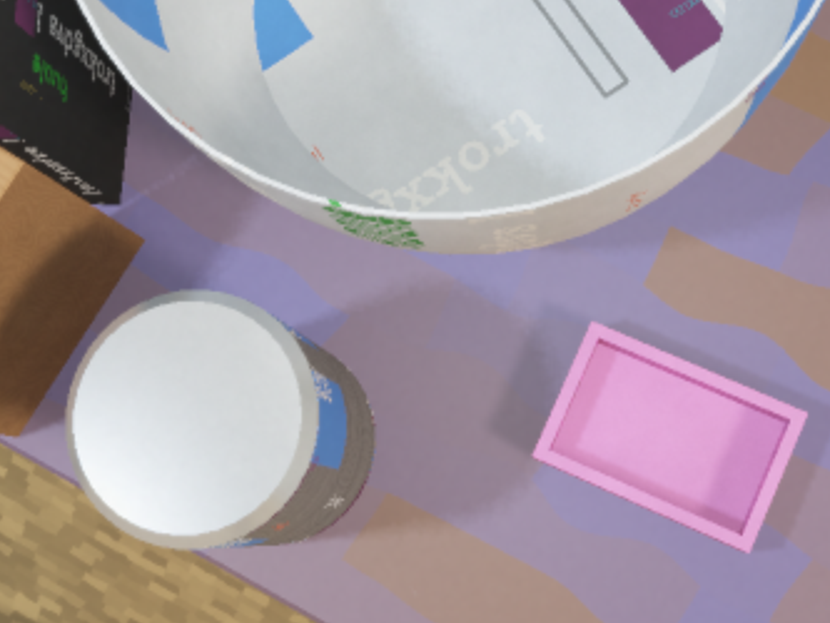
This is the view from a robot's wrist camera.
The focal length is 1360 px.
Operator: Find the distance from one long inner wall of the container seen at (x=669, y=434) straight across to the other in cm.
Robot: 4.2 centimetres
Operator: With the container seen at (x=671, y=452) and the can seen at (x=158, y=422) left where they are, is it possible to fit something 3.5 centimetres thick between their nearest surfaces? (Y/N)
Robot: Y
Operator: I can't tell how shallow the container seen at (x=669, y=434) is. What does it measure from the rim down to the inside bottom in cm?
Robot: 1.5 centimetres
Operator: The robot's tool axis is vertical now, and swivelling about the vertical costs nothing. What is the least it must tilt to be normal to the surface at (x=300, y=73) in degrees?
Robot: 0°
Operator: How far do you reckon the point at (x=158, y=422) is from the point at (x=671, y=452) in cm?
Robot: 18.3 centimetres
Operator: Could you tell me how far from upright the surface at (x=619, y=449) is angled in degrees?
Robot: 90°
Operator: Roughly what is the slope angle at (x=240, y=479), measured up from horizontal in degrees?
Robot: 0°
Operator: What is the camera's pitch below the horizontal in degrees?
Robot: 78°
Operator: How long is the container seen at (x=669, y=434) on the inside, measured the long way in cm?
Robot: 7.0 centimetres
